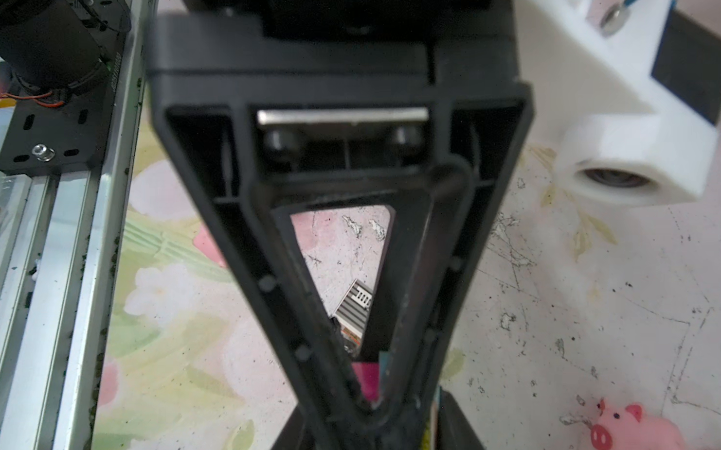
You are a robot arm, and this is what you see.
Prompt: How far from the camera would you say the point at x=153, y=400 is?
(A) 93 mm
(B) 204 mm
(C) 449 mm
Response: B

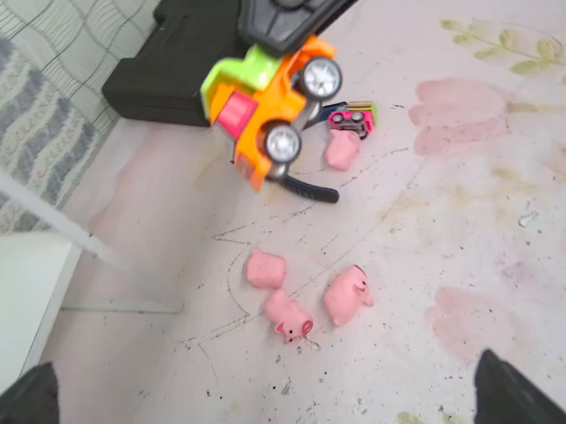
Prompt: How far from the camera would you say the point at x=256, y=310 is?
(A) 292 mm
(B) 445 mm
Response: B

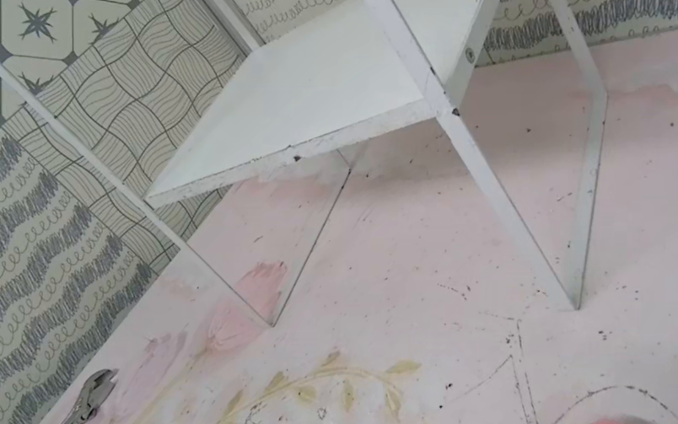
Prompt: How far from the camera would you say the point at x=518, y=405 is?
(A) 517 mm
(B) 202 mm
(C) 828 mm
(D) 323 mm
Response: D

